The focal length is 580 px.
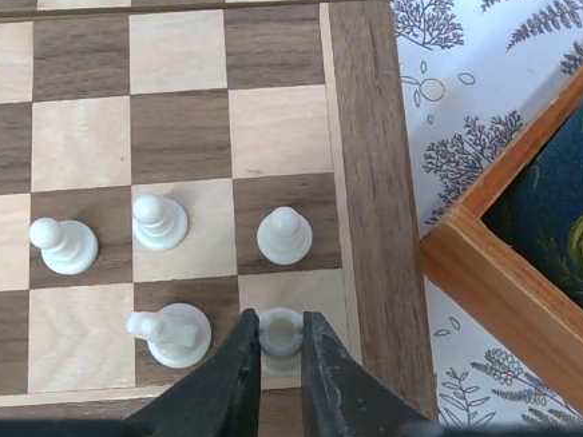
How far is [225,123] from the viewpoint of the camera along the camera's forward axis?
7.15 inches

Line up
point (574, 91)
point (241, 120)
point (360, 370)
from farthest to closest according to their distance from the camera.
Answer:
point (241, 120)
point (574, 91)
point (360, 370)

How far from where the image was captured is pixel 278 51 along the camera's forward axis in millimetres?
188

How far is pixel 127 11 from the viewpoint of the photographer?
193 millimetres

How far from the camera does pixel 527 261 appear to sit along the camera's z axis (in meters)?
0.15

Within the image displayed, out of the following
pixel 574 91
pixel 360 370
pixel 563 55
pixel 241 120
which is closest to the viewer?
pixel 360 370

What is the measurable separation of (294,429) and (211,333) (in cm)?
3.5

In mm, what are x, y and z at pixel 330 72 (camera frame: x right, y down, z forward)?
(12, -46, 187)

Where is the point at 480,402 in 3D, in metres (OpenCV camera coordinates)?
(0.061, 0.060, 0.185)

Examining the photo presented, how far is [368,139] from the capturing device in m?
0.18

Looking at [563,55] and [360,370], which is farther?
[563,55]

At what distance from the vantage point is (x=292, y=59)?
0.19 metres

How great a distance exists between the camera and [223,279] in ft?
0.55

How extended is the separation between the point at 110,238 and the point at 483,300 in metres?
0.11

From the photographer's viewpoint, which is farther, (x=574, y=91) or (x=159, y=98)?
(x=159, y=98)

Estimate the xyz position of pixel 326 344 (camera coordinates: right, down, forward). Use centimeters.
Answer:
(0.7, 2.5, 11.4)

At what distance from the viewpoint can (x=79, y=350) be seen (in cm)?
16.2

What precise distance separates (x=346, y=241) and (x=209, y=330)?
48 mm

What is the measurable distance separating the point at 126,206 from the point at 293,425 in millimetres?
81

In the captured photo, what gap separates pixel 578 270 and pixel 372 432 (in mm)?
88

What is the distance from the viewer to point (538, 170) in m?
0.15

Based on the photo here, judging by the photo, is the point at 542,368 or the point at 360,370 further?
the point at 542,368
